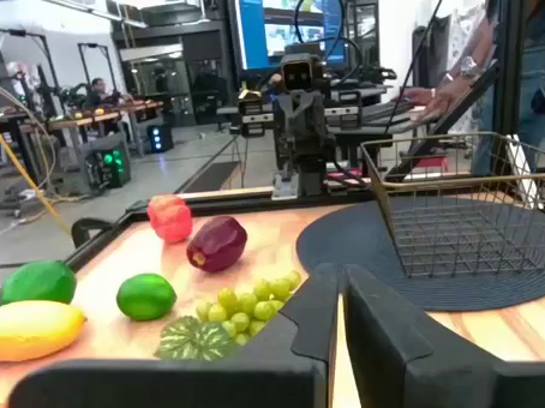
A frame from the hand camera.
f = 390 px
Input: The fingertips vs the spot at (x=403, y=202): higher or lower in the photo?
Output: In the photo, the fingertips appear lower than the spot at (x=403, y=202).
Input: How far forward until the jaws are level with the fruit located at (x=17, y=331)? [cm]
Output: The axial distance from the jaws to the fruit located at (x=17, y=331) is 21.0 centimeters.
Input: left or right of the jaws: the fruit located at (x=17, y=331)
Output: In the photo, the fruit located at (x=17, y=331) is found to the left of the gripper.
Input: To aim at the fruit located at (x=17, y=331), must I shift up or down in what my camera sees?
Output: In the wrist camera image, pointing straight at the fruit located at (x=17, y=331) requires the gripper to move down.
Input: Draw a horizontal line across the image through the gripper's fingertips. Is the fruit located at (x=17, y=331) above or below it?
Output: The fruit located at (x=17, y=331) appears below the gripper's fingertips in the image.
